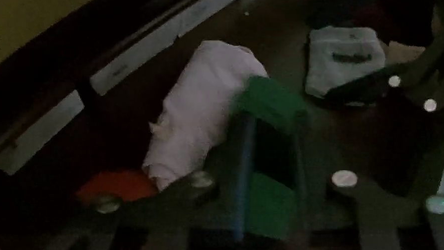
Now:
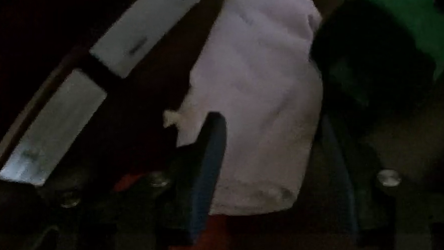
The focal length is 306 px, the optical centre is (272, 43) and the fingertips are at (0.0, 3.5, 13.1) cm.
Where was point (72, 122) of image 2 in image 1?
[51, 124]
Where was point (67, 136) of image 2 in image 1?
[44, 135]
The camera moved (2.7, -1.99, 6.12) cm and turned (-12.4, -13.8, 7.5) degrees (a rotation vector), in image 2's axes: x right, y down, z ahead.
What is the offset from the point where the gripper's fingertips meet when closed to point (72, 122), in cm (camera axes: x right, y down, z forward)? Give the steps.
Match in image 1: (51, 124)
Lens distortion: too large to triangulate
Estimated depth ≈ 17.9 cm
Right of the camera ≈ -14.3 cm
Down from the camera ≈ 5.6 cm
Offset = (right, down, depth) - fingertips = (-14.3, 5.6, 17.9) - (0.0, 3.5, 13.1) = (-14.3, 2.1, 4.8) cm
Would closing now pinch that exact spot? no
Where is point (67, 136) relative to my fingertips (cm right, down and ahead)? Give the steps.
Match in image 1: (44, 135)
Lens distortion: significant, but it mostly cancels in the depth
Corrected for the turn = (44, 135) rotated by (12.4, 13.8, -7.5) degrees = (157, 79)
Shift in x = 157 - 67 = 90 px
Pixels from centre = 157 - 272 = -115 px
Depth = (focal length · move right - pixels from centre · move ahead) / shift = (306 · 2.7 - (-115) · 6.12) / 90 = (826.2 - (-703.8)) / 90 = 1530 / 90 = 17.0 cm
Right of the camera ≈ -14.3 cm
Down from the camera ≈ 6.4 cm
Offset = (right, down, depth) - fingertips = (-14.3, 6.4, 17.0) - (0.0, 3.5, 13.1) = (-14.3, 2.9, 3.9) cm
Would closing now pinch that exact spot? no
